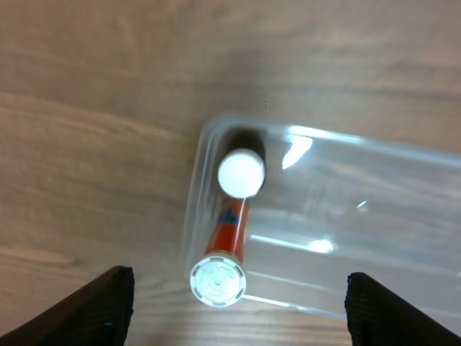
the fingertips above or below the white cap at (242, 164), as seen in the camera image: below
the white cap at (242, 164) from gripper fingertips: 4.3 in
